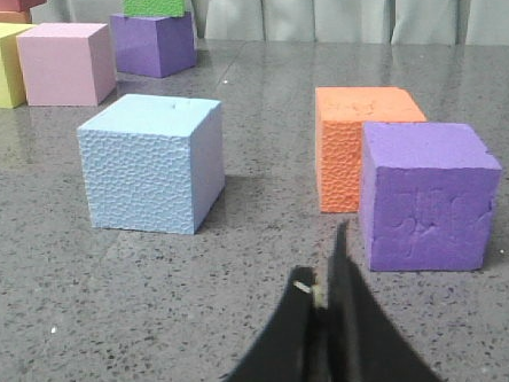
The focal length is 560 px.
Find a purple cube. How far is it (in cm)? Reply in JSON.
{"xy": [431, 174], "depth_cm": 26.2}
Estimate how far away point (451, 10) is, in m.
0.748
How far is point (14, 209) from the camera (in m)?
0.337
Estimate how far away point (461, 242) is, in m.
0.278
